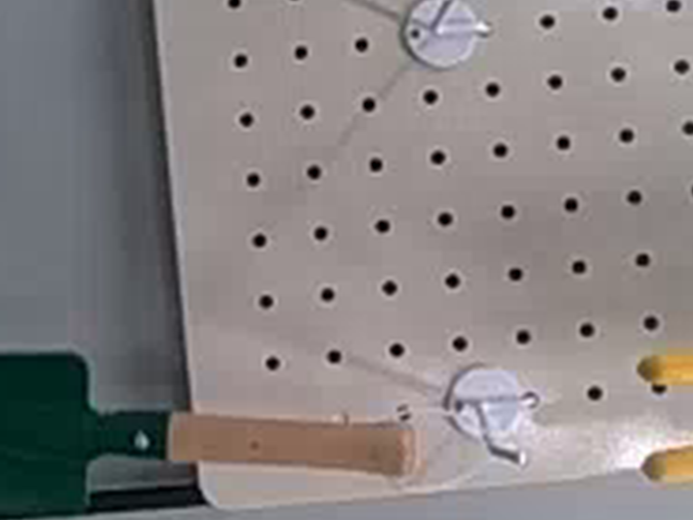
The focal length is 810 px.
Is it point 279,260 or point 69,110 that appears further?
point 69,110

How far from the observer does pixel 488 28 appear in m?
0.39

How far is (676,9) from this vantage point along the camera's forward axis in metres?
0.39

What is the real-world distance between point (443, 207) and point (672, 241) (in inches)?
4.10

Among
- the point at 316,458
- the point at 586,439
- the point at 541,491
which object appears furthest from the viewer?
the point at 541,491

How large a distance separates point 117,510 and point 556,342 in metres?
0.22

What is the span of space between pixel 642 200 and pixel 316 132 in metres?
0.15

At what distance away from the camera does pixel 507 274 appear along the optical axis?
0.38 metres

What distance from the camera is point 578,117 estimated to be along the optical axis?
38.8cm

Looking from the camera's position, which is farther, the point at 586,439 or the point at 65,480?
the point at 586,439

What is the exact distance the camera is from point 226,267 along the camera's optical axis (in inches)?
14.90

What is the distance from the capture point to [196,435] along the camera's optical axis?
11.76 inches

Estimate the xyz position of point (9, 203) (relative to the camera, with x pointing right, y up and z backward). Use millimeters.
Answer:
(-175, 29, -407)

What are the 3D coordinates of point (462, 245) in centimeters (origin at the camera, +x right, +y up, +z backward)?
(5.2, 0.7, -38.2)

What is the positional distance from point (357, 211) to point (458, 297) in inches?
2.41

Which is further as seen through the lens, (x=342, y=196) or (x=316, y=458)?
(x=342, y=196)

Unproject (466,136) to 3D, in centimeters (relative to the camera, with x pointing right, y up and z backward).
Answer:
(5.4, 5.7, -38.6)

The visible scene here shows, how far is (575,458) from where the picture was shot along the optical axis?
376 mm

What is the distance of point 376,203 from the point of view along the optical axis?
0.38 metres

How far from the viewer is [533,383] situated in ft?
1.24

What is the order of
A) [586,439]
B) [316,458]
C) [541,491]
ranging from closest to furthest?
1. [316,458]
2. [586,439]
3. [541,491]

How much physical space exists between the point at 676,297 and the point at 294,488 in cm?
19.5

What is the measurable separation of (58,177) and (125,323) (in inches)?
3.31
